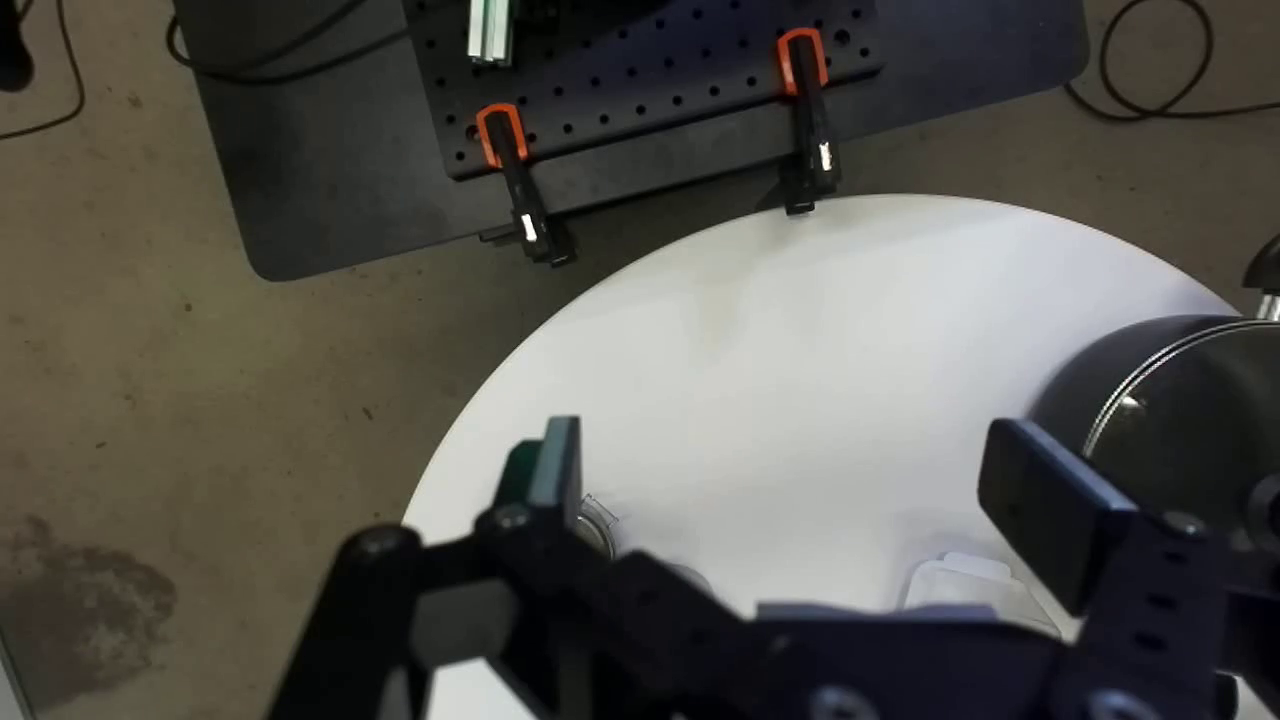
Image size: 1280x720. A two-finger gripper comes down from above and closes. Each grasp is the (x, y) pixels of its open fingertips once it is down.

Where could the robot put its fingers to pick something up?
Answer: [[498, 191], [548, 175]]

